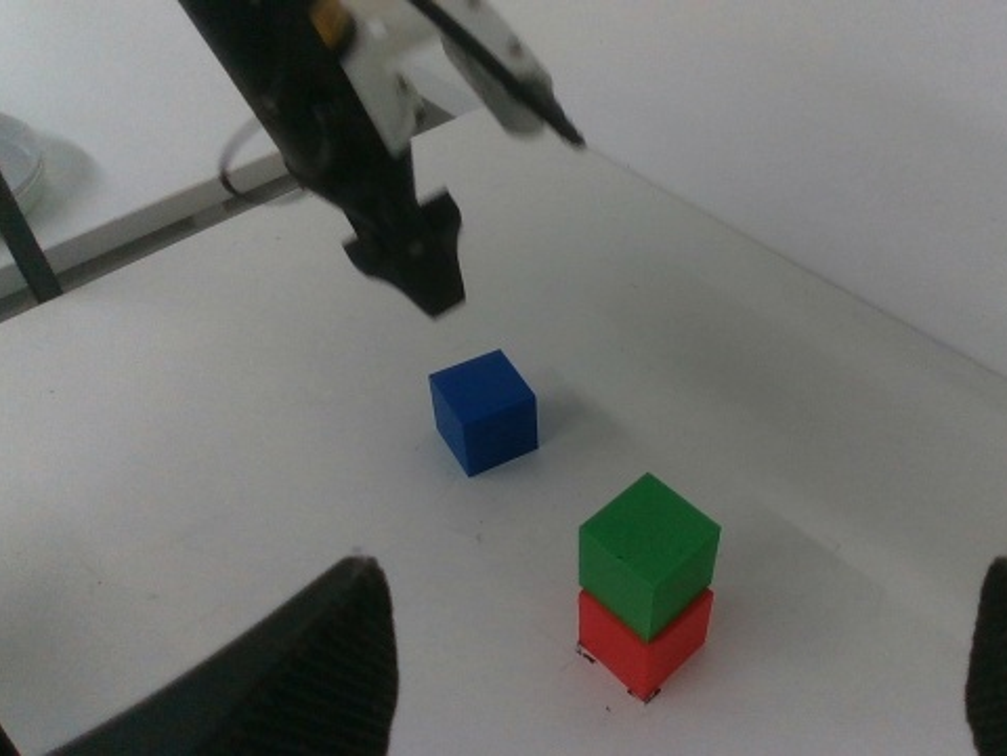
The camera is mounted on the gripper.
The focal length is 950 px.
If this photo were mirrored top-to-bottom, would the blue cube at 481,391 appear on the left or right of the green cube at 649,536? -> Left.
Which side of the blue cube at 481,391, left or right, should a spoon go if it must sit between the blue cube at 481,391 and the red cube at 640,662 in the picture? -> Right.
